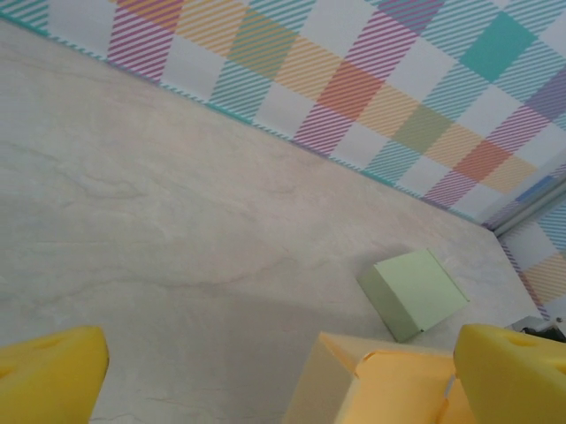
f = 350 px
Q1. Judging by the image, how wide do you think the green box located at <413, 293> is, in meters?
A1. 0.101 m

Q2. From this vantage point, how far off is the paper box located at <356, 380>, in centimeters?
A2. 18.1 cm

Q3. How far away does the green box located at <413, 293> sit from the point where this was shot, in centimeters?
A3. 46.9 cm

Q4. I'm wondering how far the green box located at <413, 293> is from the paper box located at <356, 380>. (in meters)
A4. 0.322 m

